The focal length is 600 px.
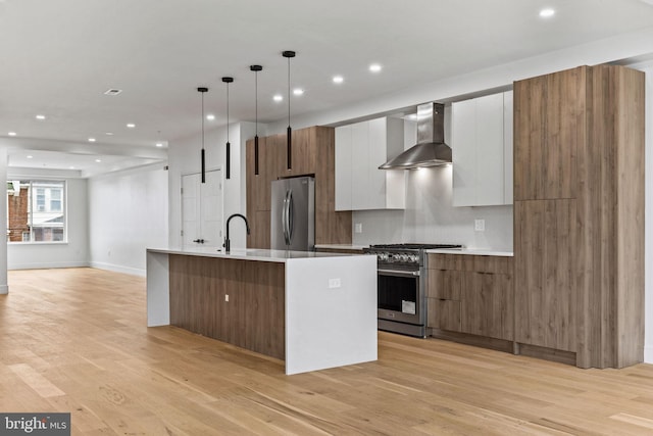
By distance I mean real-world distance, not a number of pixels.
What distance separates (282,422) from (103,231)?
13.8 meters

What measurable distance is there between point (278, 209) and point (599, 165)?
440 cm

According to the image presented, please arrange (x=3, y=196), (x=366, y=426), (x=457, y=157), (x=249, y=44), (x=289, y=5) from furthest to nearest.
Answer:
1. (x=3, y=196)
2. (x=457, y=157)
3. (x=249, y=44)
4. (x=289, y=5)
5. (x=366, y=426)

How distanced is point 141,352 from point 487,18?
13.0 feet

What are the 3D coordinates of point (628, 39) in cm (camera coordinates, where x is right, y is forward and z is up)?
(238, 475, 141)

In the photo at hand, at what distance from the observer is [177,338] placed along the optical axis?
600 centimetres

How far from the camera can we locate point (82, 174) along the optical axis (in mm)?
16688

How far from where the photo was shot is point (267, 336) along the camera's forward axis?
5.13 meters

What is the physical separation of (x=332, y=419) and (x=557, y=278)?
2478 millimetres

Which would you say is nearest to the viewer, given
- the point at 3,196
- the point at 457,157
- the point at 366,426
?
the point at 366,426

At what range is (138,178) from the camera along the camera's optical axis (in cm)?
1409

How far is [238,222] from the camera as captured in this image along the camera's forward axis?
8891 millimetres

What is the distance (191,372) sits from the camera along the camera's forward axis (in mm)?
4535

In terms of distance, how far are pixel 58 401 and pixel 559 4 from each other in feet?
13.8

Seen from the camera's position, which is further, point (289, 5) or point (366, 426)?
point (289, 5)

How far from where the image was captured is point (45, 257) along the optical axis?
640 inches

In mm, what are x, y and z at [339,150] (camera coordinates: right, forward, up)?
(160, 7551, 847)

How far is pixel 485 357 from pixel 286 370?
175cm

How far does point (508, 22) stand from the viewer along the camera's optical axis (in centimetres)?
450

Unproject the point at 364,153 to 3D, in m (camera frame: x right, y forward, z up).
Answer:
(0.46, 7.18, 0.77)

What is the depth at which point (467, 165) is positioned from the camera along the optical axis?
5.97 m

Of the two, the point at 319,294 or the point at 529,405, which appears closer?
the point at 529,405

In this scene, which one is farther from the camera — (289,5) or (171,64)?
(171,64)
